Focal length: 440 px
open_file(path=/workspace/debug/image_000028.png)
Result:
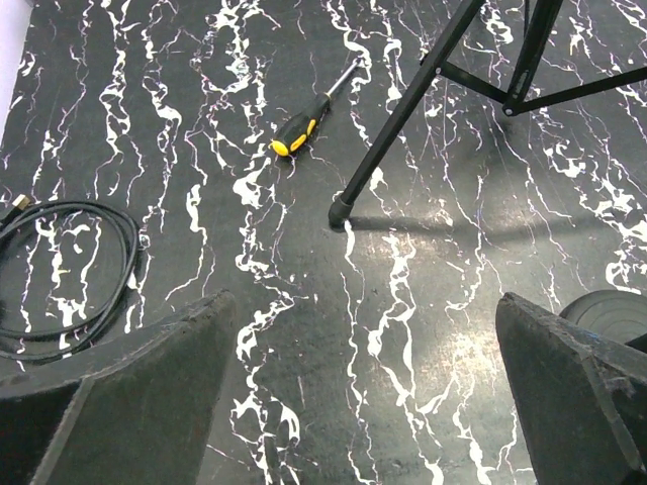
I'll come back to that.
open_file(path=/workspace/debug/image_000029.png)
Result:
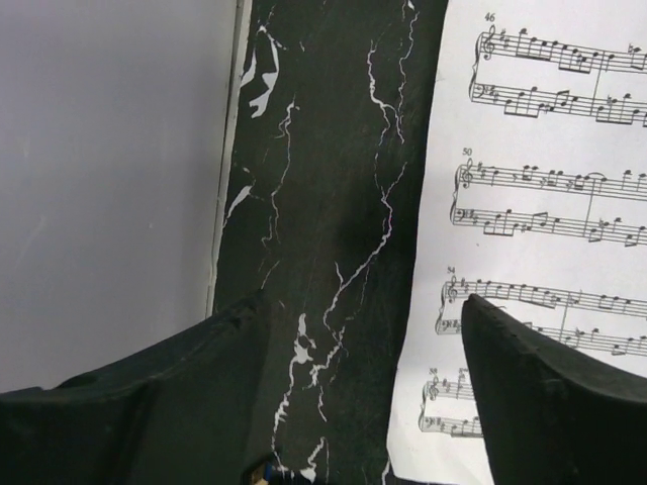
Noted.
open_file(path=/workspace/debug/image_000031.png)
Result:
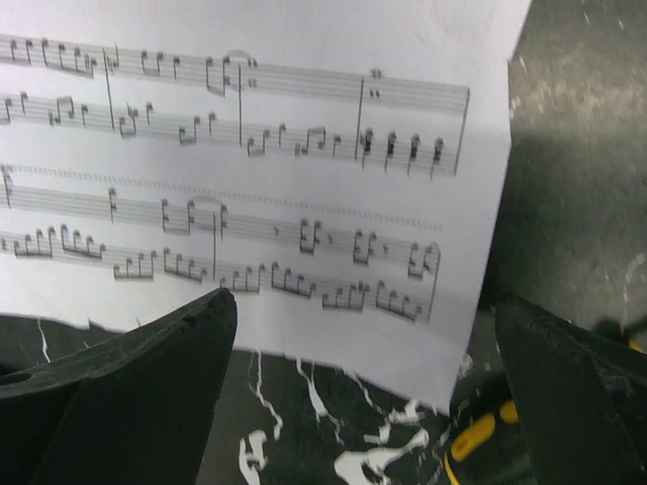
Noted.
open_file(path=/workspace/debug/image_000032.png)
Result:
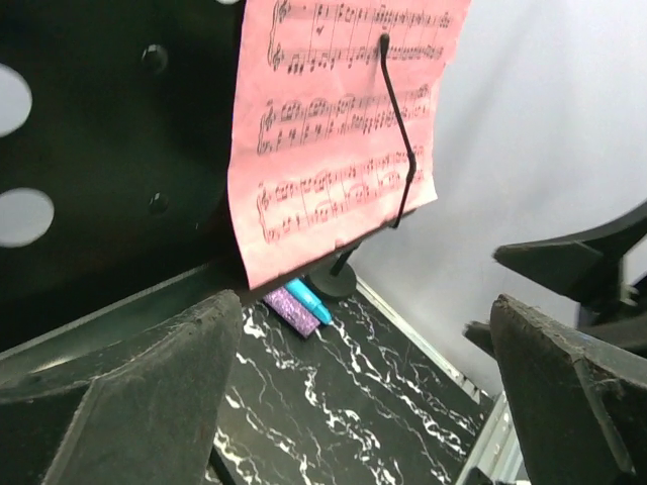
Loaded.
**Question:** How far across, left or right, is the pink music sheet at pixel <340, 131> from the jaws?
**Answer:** It's 1.8 centimetres left.

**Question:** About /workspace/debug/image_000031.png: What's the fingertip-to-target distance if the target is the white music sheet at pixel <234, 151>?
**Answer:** roughly 6.7 centimetres

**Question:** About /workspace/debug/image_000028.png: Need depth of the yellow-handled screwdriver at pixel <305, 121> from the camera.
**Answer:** I'd say 43.3 centimetres.

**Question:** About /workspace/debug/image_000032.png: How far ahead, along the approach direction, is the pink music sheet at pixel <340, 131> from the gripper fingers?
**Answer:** 15.7 centimetres in the pointing direction.

